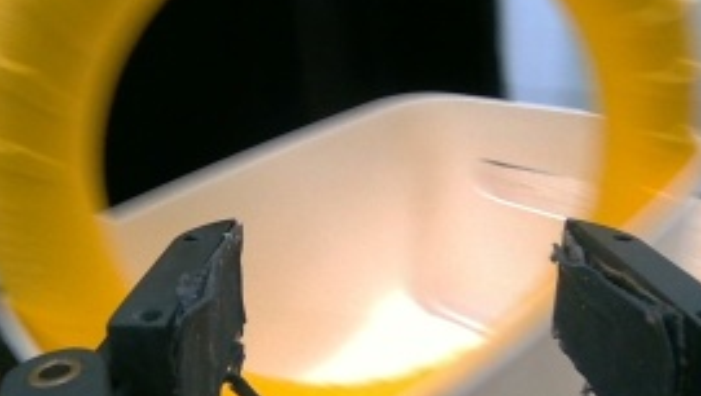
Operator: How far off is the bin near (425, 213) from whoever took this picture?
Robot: 37.8 cm.
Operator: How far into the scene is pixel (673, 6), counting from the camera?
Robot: 19.9 cm.
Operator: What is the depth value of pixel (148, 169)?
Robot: 133.2 cm.
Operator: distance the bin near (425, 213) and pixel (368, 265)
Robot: 5.2 cm.
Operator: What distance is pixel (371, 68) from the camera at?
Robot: 162.6 cm.
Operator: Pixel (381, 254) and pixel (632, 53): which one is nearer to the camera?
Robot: Pixel (632, 53).
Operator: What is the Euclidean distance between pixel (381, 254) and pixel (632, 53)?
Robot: 20.8 cm.
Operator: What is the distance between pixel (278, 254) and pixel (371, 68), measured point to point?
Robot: 136.4 cm.
